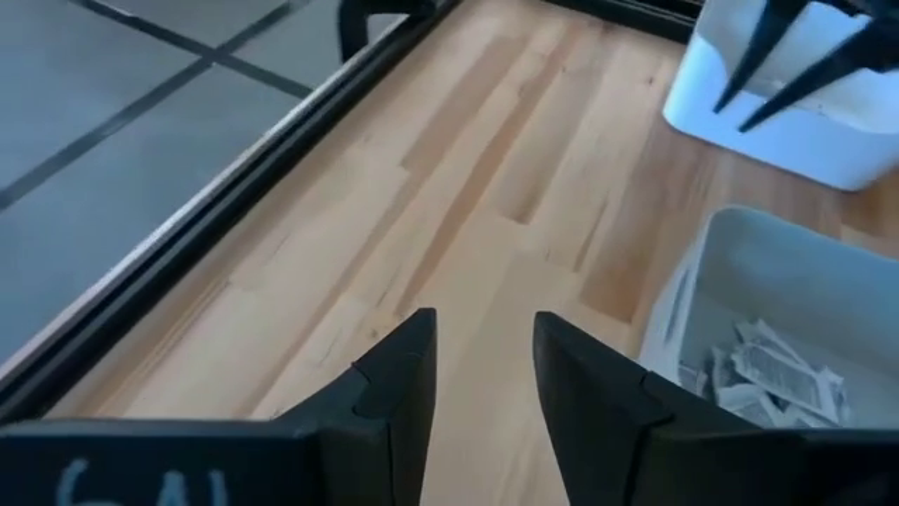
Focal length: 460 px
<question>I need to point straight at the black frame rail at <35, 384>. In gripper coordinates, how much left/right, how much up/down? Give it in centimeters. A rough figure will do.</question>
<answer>Move the gripper 23 centimeters left and 9 centimeters down.</answer>
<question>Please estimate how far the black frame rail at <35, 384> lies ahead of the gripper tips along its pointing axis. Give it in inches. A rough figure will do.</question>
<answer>About 4 inches.</answer>
